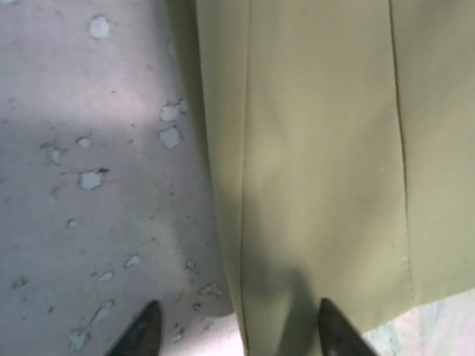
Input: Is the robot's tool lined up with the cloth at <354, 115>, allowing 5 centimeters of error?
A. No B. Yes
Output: A
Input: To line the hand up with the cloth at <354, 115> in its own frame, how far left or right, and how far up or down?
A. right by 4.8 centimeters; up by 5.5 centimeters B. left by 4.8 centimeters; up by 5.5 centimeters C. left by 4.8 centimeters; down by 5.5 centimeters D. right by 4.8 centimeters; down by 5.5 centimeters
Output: A
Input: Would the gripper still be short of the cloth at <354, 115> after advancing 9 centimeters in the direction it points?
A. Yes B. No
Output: B
